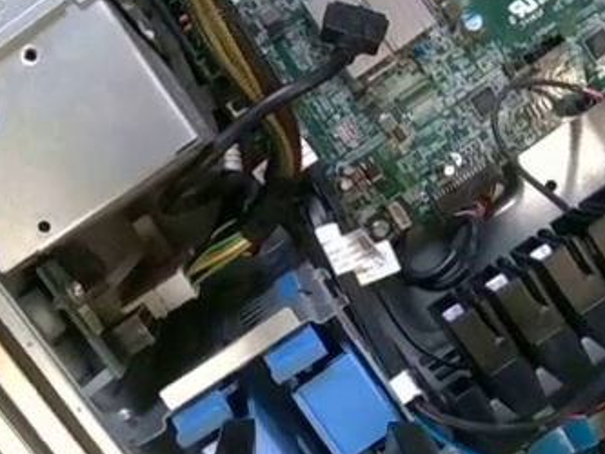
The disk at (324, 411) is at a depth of 20 centimeters.
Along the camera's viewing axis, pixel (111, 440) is 18 centimeters out.
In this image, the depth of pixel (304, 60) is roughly 33 centimeters.
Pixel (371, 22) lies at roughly 27 centimeters from the camera.
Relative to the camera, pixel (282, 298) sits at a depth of 24 centimeters.
